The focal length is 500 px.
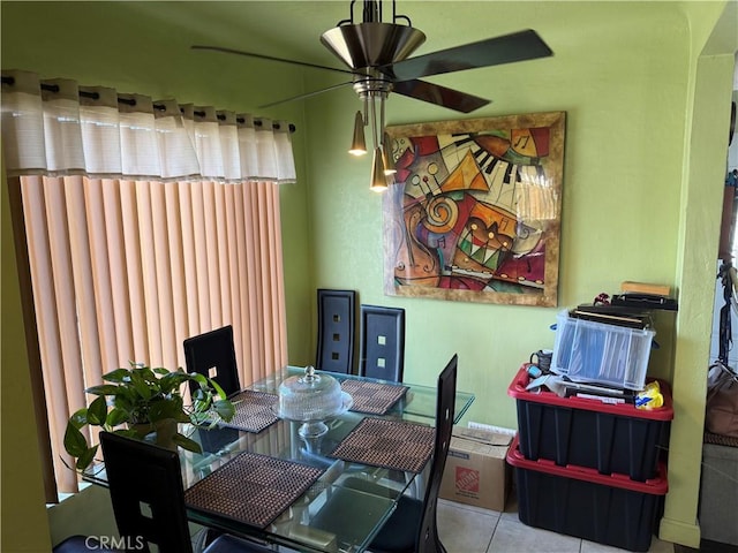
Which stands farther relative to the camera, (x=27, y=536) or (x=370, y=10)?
(x=370, y=10)

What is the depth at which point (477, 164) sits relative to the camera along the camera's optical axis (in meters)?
2.90

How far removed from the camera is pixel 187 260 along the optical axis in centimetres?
256

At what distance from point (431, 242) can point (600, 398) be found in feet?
4.20

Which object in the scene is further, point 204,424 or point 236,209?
point 236,209

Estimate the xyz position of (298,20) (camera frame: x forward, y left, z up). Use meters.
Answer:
(2.50, 0.35, 1.28)

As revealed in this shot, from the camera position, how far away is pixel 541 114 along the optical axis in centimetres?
272

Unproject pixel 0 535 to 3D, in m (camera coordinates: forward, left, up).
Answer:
(0.65, 0.48, -0.34)

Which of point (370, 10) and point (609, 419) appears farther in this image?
point (609, 419)

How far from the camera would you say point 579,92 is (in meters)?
2.66

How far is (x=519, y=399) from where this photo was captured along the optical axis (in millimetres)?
2469

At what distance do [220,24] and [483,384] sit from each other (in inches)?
97.7

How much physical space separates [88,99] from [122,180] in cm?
34

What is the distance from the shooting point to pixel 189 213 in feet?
8.36

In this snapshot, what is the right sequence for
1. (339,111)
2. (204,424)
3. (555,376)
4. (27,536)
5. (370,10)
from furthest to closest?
(339,111) > (555,376) > (204,424) > (370,10) > (27,536)

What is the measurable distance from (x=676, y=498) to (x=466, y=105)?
2.12m

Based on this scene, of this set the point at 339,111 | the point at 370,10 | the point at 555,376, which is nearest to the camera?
the point at 370,10

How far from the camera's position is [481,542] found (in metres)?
2.49

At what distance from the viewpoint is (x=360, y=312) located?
3373 millimetres

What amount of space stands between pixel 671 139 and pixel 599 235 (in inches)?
22.5

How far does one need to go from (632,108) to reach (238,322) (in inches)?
94.7

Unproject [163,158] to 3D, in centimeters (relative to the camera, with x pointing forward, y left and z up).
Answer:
(227, 93, 53)

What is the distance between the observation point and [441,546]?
2111 mm
